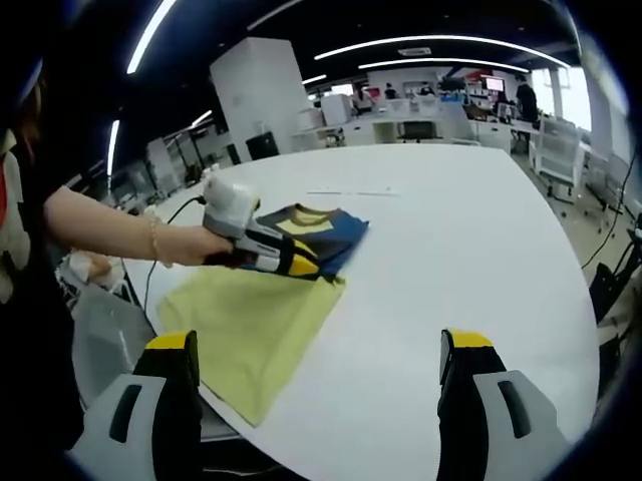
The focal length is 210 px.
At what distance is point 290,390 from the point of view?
198mm

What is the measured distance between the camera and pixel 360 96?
12.899 feet

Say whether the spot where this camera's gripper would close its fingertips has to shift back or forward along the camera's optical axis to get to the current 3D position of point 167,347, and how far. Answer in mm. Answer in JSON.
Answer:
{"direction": "back", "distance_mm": 52}

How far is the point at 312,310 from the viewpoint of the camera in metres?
0.29

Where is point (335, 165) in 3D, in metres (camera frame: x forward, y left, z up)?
(0.837, -0.071, 0.306)

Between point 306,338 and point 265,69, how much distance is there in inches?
138.62

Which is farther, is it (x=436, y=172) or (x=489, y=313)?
(x=436, y=172)

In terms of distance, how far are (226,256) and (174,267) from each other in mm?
368

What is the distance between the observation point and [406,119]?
6.143ft

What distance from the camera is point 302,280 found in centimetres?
34.6

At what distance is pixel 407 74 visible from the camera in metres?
4.34

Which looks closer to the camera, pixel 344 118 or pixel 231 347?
pixel 231 347

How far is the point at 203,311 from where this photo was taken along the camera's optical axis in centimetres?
33.5

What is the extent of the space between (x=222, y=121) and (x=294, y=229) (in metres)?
3.71

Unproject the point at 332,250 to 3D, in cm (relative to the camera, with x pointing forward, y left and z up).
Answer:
(37.9, -2.5, -1.8)

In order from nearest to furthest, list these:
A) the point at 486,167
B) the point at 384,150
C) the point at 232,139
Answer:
the point at 486,167, the point at 384,150, the point at 232,139

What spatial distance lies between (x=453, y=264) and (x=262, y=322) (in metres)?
0.31

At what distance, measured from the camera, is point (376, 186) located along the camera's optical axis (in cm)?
57.5

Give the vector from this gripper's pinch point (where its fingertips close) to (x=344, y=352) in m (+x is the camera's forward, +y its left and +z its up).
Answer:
(0.099, -0.020, -0.078)

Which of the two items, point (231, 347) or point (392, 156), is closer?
point (231, 347)

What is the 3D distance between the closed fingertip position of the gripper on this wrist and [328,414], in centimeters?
13.2

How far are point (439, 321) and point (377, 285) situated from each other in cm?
10.8

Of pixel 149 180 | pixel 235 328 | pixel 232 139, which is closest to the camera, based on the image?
pixel 235 328

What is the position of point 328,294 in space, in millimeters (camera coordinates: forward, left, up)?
(307, -15, -80)

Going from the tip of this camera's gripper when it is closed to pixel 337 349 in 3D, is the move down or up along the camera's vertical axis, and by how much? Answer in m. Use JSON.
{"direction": "down", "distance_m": 0.077}

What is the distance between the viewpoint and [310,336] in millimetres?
257

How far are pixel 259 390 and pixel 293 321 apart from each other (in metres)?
0.11
